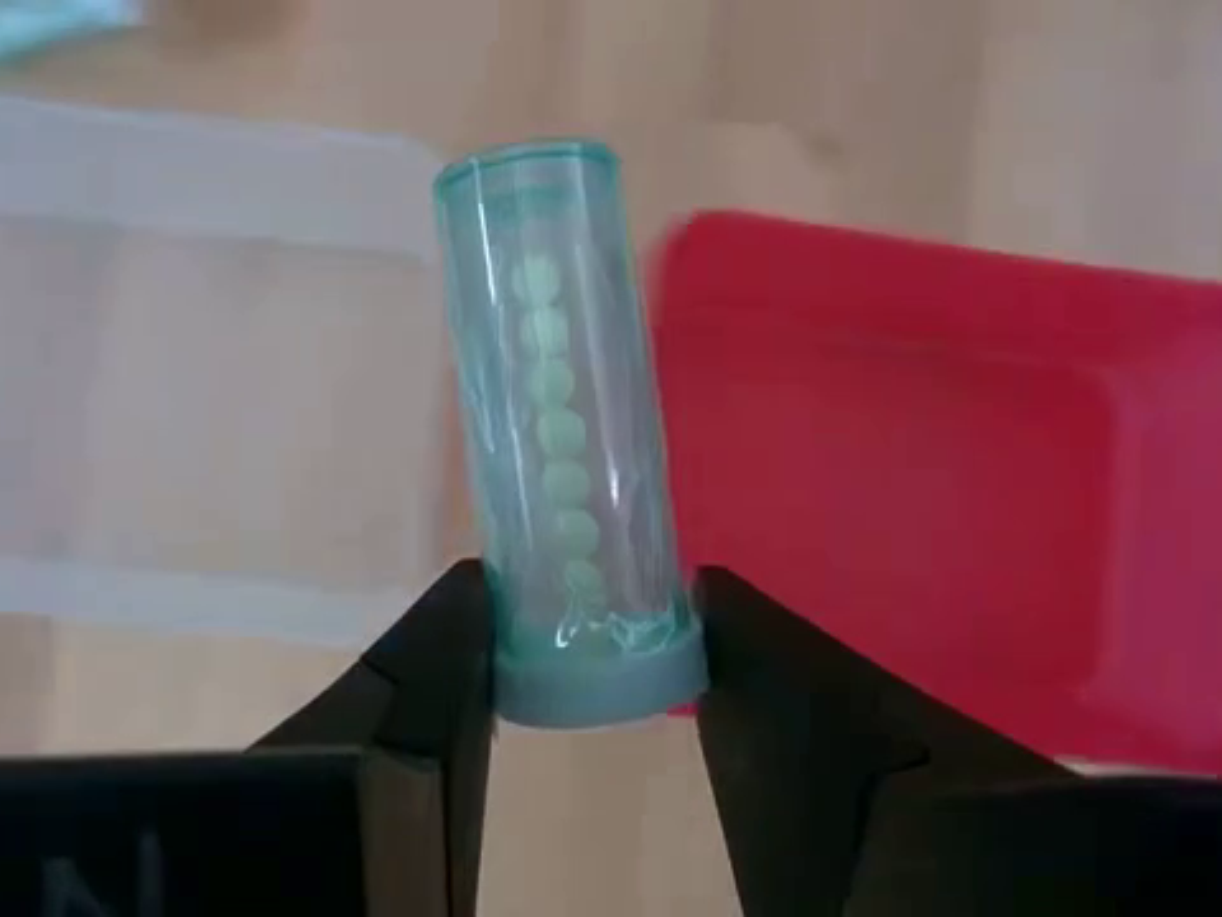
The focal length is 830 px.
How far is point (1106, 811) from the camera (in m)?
0.040
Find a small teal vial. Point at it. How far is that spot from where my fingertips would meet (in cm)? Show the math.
Where the fingertips would meet: at (607, 610), depth: about 11.0 cm
Small teal vial: at (558, 406), depth: about 9.7 cm
Ahead = object depth - fingertip depth = 9.7 - 11.0 = -1.3 cm
Right of the fingertips: about -0.7 cm
Down from the fingertips: about -2.6 cm
Total distance = sqrt(ahead^2 + right^2 + down^2) = sqrt((-1.3)^2 + (-0.7)^2 + (-2.6)^2) = 3.0 cm
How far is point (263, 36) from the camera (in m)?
0.281
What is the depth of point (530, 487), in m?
0.098
